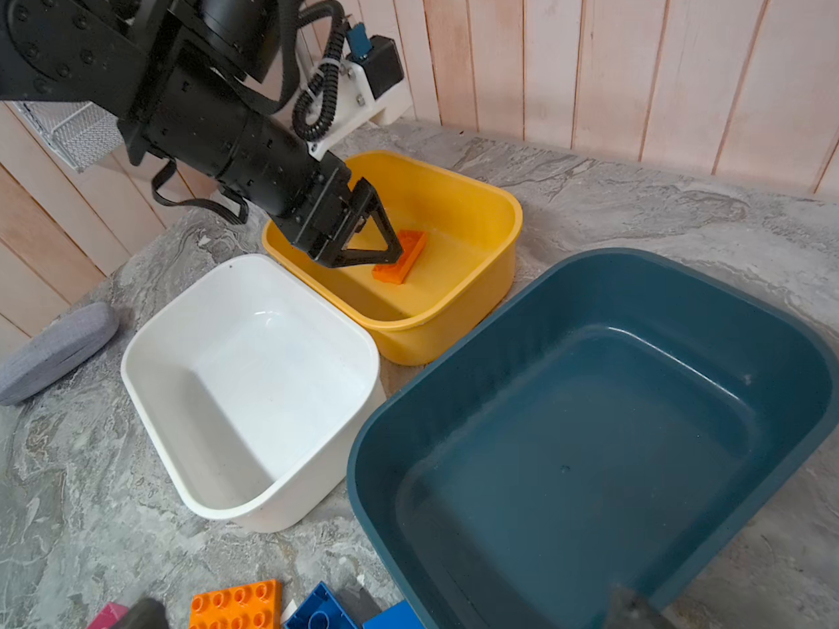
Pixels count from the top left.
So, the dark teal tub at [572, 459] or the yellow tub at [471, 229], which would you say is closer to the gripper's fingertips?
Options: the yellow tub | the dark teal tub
the dark teal tub

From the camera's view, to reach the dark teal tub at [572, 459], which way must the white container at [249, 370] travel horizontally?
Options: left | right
right

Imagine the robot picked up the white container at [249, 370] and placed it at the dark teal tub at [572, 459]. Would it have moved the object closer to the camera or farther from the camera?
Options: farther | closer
closer

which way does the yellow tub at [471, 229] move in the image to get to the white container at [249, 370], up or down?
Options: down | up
down

